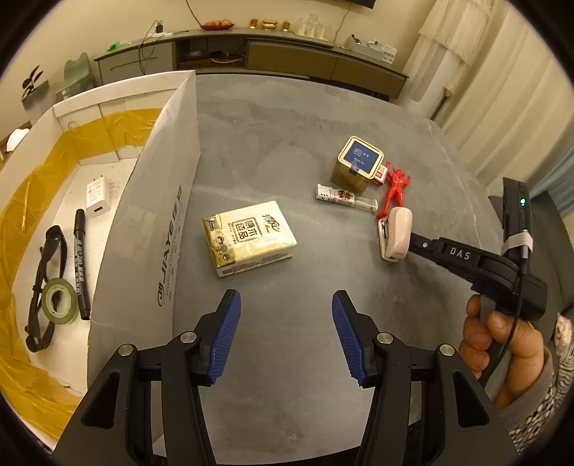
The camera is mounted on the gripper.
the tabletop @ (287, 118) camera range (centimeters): 34.5
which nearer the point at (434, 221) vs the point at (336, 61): point at (434, 221)
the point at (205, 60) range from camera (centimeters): 104.7
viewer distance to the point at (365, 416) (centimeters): 14.7
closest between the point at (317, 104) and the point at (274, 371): point at (274, 371)
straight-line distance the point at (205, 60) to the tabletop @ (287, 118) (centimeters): 131.2
